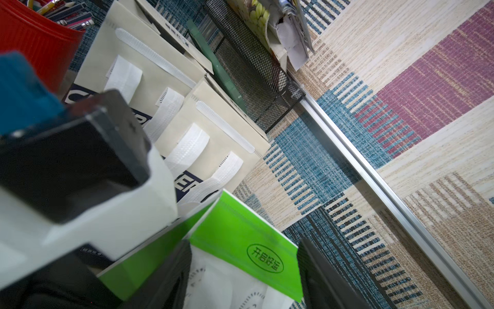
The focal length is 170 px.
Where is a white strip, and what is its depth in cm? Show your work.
Position in the image: (201, 106)
Endpoints: (196, 102), (254, 151)
Size in the image = √((254 - 196)² + (151 - 102)²) = 76 px
Actual size ≈ 9.4 cm
Distance from the camera = focal length × actual size / size in the image = 170 × 9.4 / 76 = 21.0 cm
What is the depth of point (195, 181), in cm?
21.7
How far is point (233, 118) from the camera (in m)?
0.213
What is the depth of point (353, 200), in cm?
43.2
